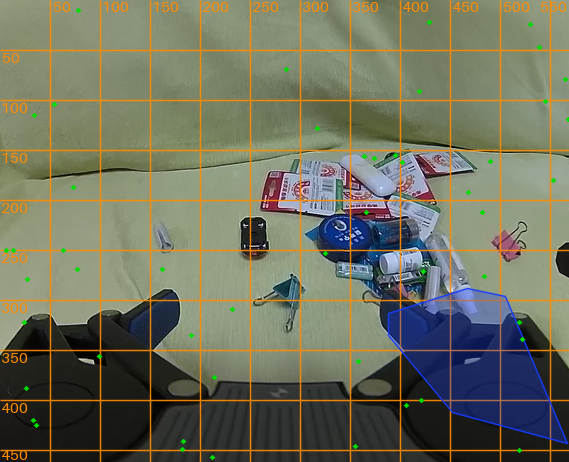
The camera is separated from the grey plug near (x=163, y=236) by 38.5 cm.
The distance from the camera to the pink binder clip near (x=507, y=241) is 35.6 cm.
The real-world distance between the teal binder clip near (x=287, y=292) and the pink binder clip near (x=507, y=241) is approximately 29.9 cm.
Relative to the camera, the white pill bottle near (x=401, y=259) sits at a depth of 33.9 cm.
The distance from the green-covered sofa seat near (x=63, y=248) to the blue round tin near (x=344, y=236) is 38.2 cm.
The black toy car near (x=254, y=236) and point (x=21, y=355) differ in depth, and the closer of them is point (x=21, y=355).
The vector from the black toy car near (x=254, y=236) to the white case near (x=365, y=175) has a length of 20.7 cm.
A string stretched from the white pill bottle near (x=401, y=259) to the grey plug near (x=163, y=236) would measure 28.2 cm.
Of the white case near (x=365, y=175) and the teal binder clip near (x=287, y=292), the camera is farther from the white case.
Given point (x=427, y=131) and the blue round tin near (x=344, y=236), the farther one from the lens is point (x=427, y=131).
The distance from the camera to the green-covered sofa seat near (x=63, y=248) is 38.6 cm.
